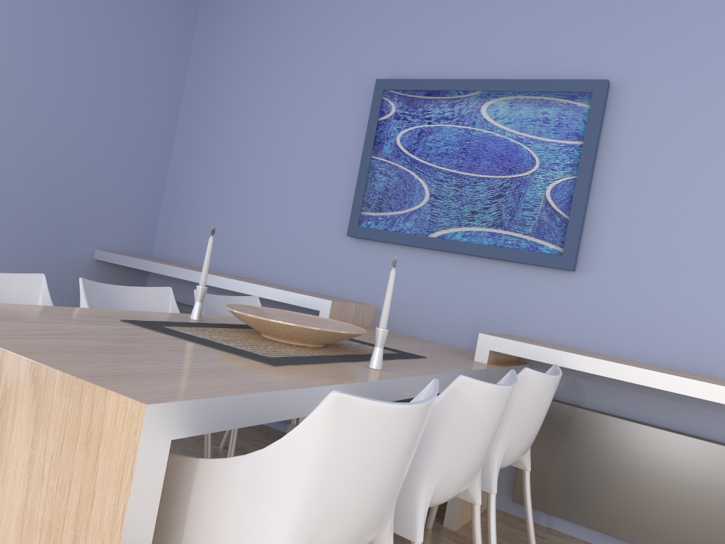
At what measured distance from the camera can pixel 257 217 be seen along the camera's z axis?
3.96m

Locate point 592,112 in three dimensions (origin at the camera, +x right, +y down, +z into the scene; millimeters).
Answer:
(1073, -746, 2933)

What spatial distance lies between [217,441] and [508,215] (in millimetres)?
1885

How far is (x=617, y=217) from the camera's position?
2.90 meters

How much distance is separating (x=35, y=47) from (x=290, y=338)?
2.58 m

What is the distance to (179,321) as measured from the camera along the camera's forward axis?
2.15 meters

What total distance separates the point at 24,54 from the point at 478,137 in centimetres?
250

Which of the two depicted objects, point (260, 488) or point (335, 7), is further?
point (335, 7)

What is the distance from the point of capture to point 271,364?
1606mm

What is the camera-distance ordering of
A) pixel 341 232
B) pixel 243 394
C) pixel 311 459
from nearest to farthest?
pixel 311 459
pixel 243 394
pixel 341 232

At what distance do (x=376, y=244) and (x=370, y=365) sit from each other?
1683 mm

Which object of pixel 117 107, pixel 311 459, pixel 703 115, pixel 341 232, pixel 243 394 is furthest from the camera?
pixel 117 107

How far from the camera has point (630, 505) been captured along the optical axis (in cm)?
268

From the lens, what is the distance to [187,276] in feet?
11.7

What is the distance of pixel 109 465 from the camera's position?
1.04m

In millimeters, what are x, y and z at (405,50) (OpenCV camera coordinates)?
(242, -1250, 3548)

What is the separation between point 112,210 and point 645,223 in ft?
10.3

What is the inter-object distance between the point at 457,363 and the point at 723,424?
1.17 m

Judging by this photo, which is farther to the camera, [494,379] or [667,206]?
[667,206]

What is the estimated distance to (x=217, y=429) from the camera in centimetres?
117

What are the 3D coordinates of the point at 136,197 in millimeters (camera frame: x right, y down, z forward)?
(-1513, -495, 4200)

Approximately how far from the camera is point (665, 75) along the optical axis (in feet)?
9.37

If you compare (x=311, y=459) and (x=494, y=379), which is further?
(x=494, y=379)
